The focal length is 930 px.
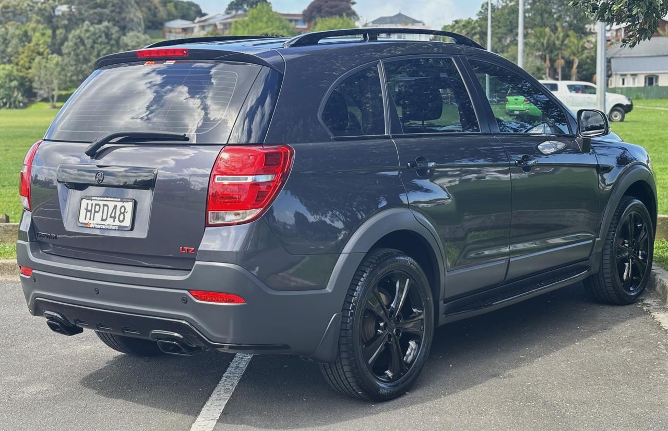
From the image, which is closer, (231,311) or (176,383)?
(231,311)

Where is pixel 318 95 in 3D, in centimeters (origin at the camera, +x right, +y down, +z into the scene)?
(-8, -59, 457)

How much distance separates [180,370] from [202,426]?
1.05 m

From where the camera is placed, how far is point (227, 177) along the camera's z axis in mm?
4180

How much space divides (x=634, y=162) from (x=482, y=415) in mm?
2997

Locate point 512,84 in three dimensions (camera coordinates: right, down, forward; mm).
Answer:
(1141, -837, 5926)

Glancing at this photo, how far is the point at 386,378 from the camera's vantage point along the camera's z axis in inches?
192

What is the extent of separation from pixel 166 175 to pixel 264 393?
1.40 metres

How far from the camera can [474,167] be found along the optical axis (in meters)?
5.29

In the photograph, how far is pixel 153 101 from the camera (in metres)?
4.56

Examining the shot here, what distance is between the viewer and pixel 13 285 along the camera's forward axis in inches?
313

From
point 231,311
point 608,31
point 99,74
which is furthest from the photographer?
point 608,31

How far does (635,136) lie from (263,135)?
23.9 metres

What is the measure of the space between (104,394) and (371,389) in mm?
1474

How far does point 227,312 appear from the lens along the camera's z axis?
4.21 meters

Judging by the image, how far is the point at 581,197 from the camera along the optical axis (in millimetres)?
6215

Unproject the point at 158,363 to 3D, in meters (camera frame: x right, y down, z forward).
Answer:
(-1.07, 0.90, 5.62)

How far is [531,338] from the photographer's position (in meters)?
6.04

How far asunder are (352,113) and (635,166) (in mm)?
2957

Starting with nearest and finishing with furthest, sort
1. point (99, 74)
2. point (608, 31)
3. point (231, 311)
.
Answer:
1. point (231, 311)
2. point (99, 74)
3. point (608, 31)

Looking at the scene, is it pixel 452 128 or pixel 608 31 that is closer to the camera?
pixel 452 128

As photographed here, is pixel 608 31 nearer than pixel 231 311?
No

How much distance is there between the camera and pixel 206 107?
4.40 metres
